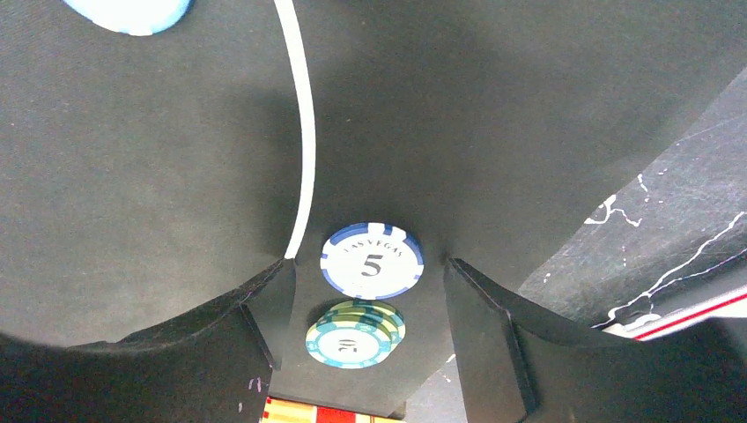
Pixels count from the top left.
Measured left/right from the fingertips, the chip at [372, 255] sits 0.1 cm to the right.
